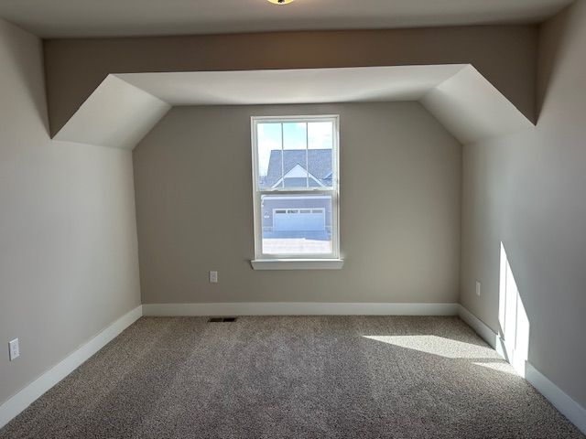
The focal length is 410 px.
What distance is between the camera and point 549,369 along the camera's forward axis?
2494 mm

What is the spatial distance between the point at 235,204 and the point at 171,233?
71cm

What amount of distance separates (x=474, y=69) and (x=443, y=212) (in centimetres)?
163

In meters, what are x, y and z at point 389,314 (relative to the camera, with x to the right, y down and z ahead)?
(0.96, 0.94, 4.09)

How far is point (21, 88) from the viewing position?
8.35 ft

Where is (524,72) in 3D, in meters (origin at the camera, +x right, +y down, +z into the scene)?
(1.47, -0.94, 2.63)

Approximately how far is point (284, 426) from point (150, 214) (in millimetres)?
2588

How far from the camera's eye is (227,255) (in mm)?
4145

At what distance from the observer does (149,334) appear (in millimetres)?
3689

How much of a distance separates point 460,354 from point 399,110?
223 centimetres

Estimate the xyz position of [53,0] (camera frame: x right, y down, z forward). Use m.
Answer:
(-1.23, -1.13, 2.12)

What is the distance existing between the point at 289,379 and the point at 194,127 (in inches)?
98.5

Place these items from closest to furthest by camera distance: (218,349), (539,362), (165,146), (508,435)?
1. (508,435)
2. (539,362)
3. (218,349)
4. (165,146)

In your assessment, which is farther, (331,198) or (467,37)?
(331,198)

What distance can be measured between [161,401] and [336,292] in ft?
6.69

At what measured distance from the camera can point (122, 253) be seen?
12.6 ft

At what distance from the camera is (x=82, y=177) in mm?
3189

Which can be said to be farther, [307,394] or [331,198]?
[331,198]

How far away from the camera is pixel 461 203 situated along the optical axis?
13.0 feet

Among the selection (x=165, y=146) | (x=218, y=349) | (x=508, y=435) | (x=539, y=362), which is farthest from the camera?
(x=165, y=146)

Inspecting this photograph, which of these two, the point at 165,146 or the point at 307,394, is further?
the point at 165,146

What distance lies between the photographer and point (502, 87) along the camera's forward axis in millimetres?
2637

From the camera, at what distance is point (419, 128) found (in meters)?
3.93
